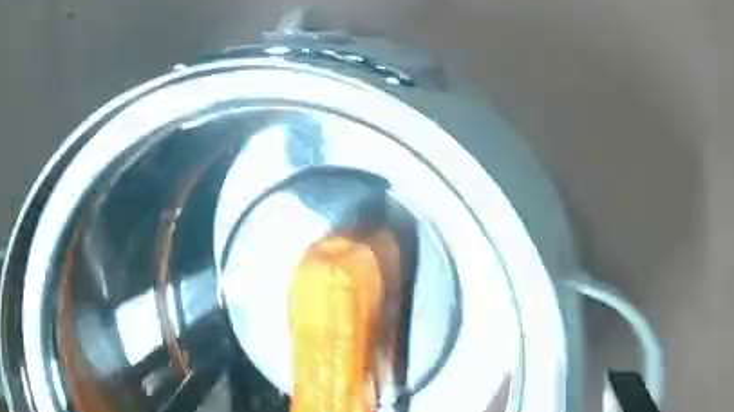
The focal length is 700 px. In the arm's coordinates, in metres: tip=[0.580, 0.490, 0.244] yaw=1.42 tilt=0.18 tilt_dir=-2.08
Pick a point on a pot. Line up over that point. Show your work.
Pot: pixel (546, 300)
Spot straight below the gripper: (518, 214)
Offset right in the image ≈ 0.023 m
Offset up in the image ≈ -0.009 m
Image right, in the arm's axes = (cos(yaw), sin(yaw)) = (cos(1.42), sin(1.42)) = (0.150, 0.989)
Image up, in the arm's axes = (-sin(yaw), cos(yaw)) = (-0.989, 0.150)
Move = offset right × image right + offset up × image up = 0.023 × (0.150, 0.989) + (-0.009) × (-0.989, 0.150) = (0.012, 0.021) m
Goal = tip + move = (0.580, 0.490) + (0.012, 0.021) = (0.592, 0.511) m
Distance to move = √(0.012² + 0.021²) = 0.024 m
Lined up before moving (within 0.02 m)? 0.024 ≥ 0.02, so no
